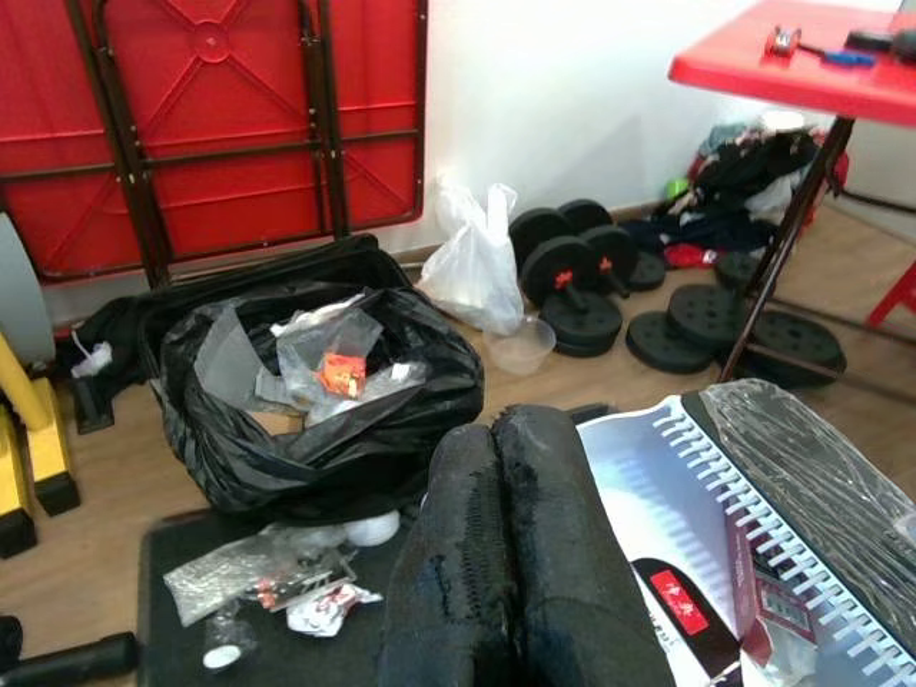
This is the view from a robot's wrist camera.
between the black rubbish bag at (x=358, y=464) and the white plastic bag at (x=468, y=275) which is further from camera white plastic bag
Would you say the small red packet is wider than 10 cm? No.
